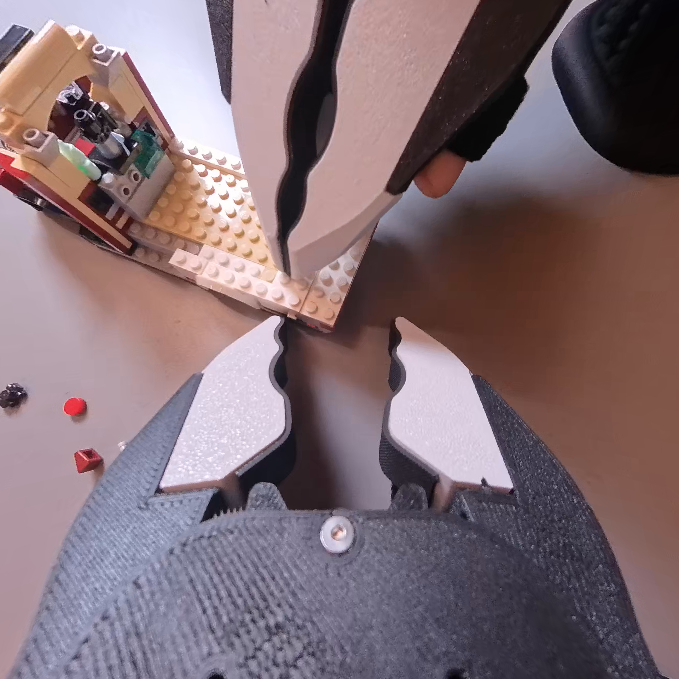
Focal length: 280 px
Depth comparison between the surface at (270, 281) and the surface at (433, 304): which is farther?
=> That's the surface at (433, 304).
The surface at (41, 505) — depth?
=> Roughly 12.6 cm.
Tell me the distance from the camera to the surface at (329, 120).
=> Looks like 10.1 cm.
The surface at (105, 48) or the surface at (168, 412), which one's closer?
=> The surface at (168, 412) is nearer the lens.
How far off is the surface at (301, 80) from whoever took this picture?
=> Estimated at 7.8 cm.
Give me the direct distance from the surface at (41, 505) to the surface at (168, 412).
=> approx 11.2 cm
